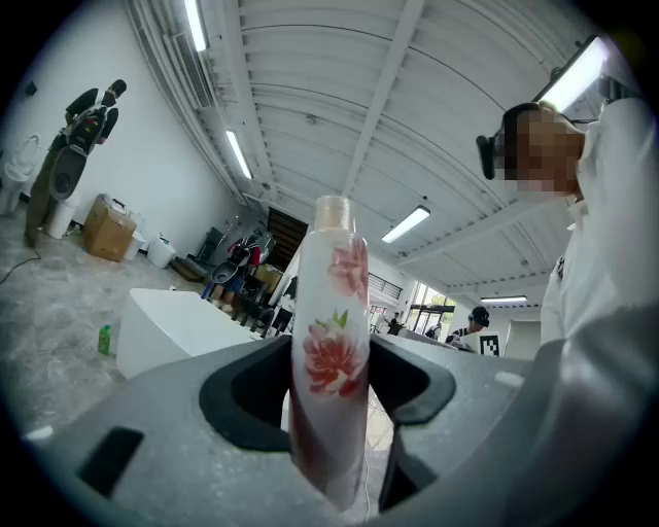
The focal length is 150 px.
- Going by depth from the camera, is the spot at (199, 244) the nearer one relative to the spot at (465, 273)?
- No
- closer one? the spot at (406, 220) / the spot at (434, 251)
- The spot at (406, 220)
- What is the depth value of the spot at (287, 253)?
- 5.39 m
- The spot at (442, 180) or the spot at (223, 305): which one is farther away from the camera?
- The spot at (223, 305)
